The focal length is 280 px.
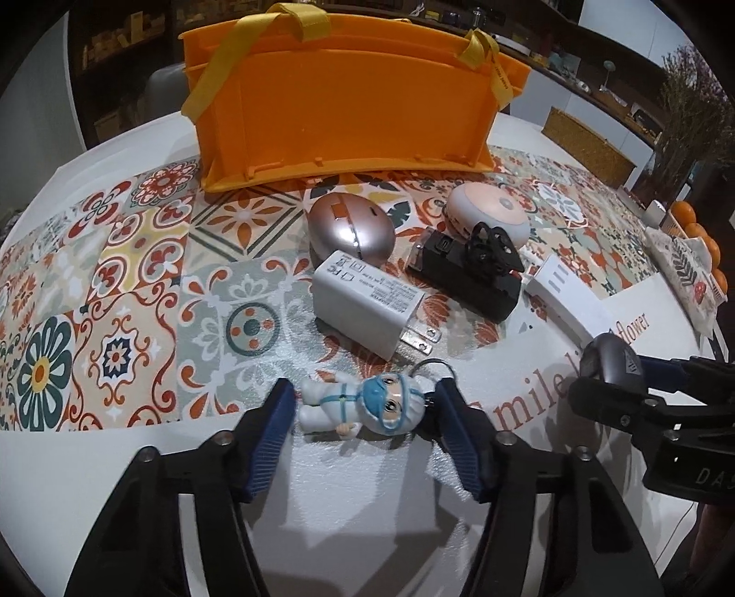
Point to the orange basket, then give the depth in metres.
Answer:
[340, 105], 0.170 metres

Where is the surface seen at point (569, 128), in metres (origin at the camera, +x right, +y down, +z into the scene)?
(0.520, -0.466, 0.456)

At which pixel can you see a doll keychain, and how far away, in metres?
[363, 404], 0.105 metres

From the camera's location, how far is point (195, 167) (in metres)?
0.23

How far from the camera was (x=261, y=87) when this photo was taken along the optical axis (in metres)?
0.13

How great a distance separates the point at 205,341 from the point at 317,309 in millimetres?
64

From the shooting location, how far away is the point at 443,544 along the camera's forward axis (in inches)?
3.60

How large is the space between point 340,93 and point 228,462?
0.736 feet

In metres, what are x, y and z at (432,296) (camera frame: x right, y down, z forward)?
(0.041, -0.010, 0.166)

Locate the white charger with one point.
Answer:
(367, 307)

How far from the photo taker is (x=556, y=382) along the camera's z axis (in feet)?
0.47

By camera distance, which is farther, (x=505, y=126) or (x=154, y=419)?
(x=505, y=126)

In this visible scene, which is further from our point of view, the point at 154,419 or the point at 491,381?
the point at 491,381

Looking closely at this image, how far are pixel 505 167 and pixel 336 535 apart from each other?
415 millimetres

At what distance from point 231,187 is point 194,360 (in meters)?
0.14

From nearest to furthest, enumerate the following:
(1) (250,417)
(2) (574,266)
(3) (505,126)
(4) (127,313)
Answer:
(1) (250,417) → (4) (127,313) → (2) (574,266) → (3) (505,126)

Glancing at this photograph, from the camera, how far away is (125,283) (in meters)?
0.14

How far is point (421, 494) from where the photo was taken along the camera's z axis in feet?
0.34

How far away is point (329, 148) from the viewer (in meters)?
0.20

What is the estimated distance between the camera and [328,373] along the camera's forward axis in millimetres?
133
